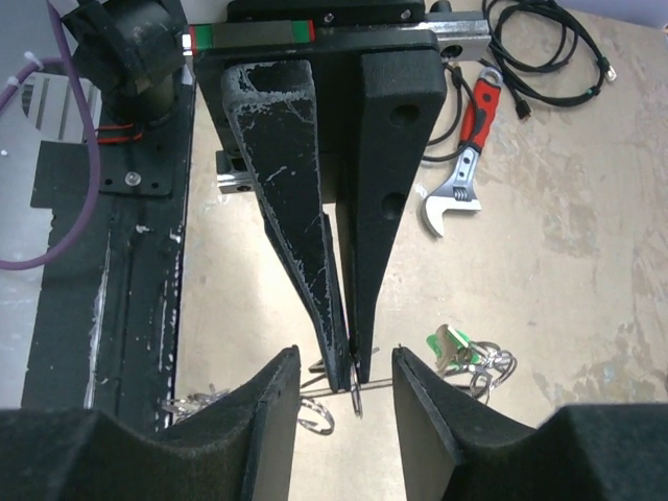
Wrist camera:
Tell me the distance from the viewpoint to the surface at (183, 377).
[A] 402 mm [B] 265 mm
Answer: A
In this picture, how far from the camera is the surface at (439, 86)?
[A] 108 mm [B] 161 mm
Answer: A
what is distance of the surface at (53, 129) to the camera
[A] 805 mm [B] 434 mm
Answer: B
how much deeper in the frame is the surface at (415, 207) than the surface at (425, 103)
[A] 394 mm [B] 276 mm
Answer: A
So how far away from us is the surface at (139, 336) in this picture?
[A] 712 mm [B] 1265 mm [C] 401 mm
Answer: C
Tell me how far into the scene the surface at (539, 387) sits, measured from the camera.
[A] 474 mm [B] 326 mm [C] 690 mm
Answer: A
